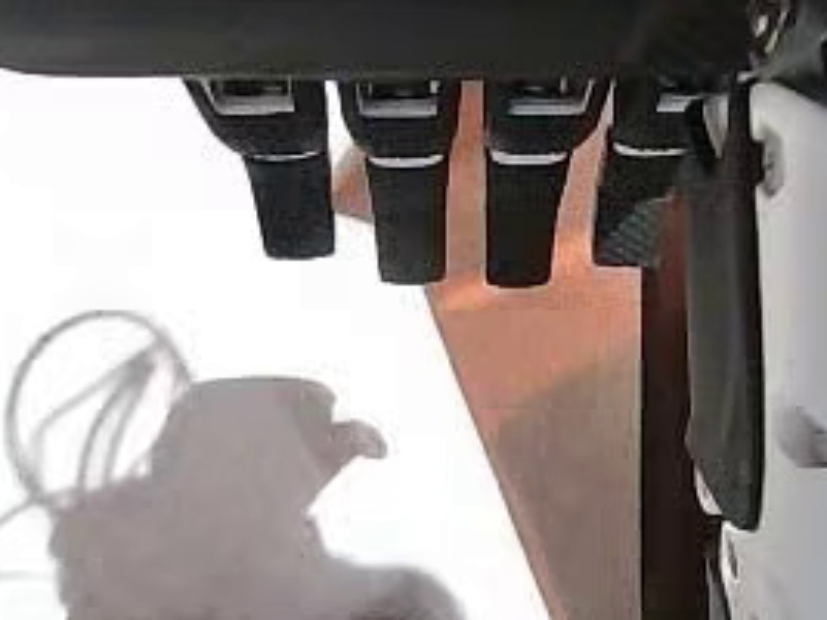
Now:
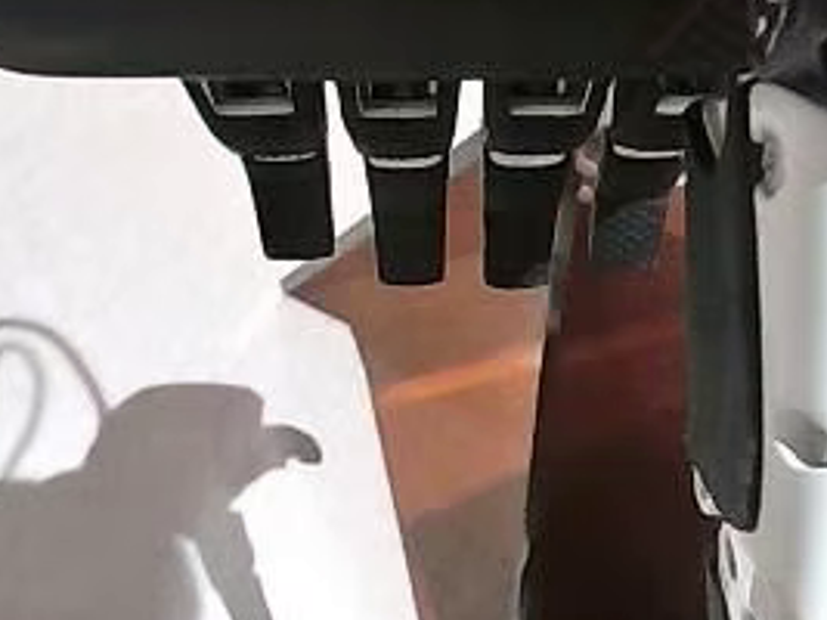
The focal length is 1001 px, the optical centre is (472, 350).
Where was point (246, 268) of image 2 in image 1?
hidden
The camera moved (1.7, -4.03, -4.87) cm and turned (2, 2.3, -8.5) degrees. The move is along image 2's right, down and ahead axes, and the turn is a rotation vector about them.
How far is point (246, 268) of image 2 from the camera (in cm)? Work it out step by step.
In image 1: hidden, so can't triangulate
Depth by eye ≈ 69.2 cm
